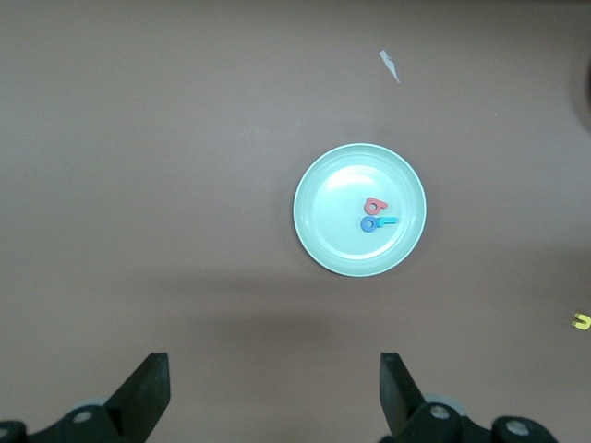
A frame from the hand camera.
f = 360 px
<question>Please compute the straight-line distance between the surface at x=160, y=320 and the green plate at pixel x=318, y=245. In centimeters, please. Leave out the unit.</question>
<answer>27.3</answer>
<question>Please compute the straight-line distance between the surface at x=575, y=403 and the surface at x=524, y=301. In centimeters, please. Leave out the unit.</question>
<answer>20.1</answer>
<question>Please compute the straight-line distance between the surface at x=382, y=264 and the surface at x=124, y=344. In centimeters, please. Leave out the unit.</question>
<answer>42.1</answer>
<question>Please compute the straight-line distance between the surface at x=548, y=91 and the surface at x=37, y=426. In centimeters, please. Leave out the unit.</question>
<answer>96.0</answer>
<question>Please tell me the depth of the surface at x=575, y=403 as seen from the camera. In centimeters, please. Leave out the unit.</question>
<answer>59.9</answer>
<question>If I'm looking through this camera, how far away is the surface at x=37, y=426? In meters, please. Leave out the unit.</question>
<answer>0.558</answer>
